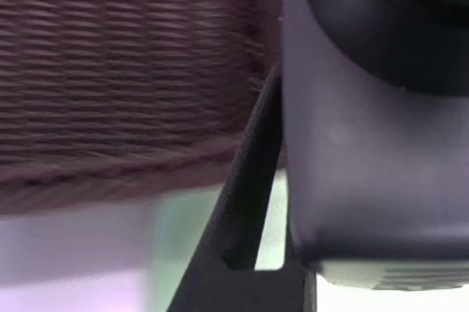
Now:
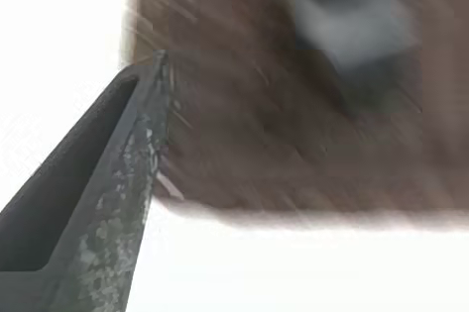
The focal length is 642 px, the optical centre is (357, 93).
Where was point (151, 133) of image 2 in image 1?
on the gripper
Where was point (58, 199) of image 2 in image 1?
on the gripper
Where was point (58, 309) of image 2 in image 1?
on the gripper
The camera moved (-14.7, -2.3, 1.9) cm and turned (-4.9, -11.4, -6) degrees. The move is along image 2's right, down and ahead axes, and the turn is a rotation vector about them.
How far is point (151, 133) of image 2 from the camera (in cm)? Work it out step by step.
In image 1: it moves with the camera, so can't triangulate
Depth ≈ 10.6 cm
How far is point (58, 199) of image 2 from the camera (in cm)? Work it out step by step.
In image 1: it moves with the camera, so can't triangulate
Depth ≈ 8.3 cm
